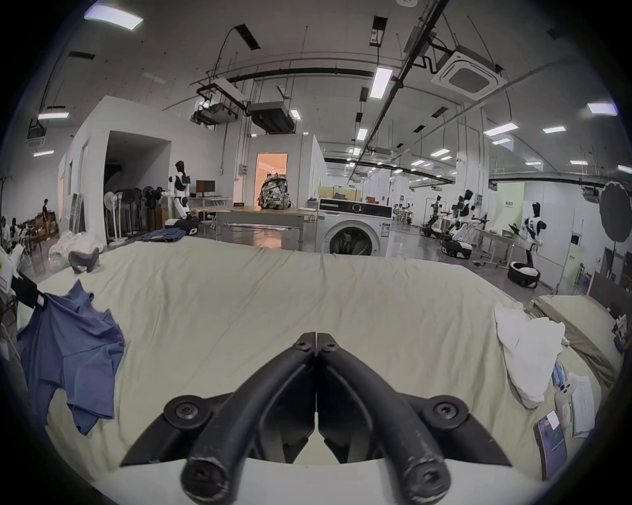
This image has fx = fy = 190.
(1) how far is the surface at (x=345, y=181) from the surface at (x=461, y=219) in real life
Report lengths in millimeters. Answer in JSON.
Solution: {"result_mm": 5163}
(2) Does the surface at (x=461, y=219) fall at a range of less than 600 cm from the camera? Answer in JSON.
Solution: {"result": true}
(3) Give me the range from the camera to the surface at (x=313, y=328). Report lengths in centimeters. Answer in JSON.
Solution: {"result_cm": 38.7}
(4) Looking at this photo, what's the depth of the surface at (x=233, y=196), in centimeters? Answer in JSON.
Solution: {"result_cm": 561.2}
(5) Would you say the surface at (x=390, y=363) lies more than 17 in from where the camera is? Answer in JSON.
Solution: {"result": false}
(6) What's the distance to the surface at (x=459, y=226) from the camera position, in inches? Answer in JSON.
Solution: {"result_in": 136.4}
